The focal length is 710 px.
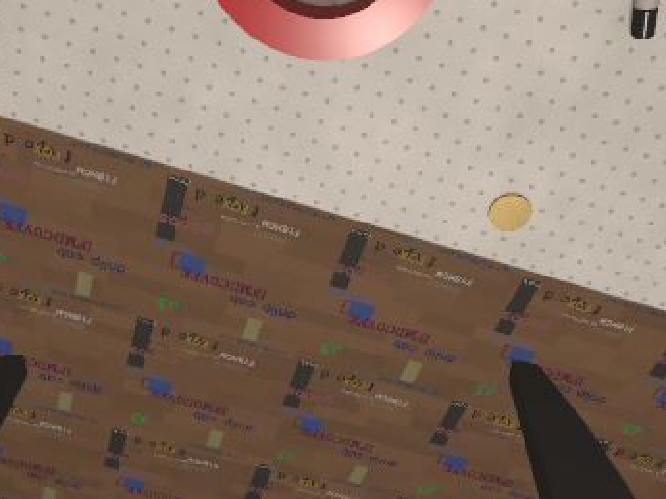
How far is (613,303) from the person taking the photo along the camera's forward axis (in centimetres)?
136.0

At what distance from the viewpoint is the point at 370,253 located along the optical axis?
1.317m

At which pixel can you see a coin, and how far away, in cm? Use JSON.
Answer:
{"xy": [509, 212], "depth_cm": 40.6}

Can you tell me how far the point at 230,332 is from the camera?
143.9cm

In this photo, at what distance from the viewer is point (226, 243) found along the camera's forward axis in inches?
51.89

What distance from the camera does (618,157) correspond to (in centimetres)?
38.6

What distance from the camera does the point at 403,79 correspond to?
14.40 inches

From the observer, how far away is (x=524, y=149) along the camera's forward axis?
1.265 feet

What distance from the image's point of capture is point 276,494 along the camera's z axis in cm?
171.8
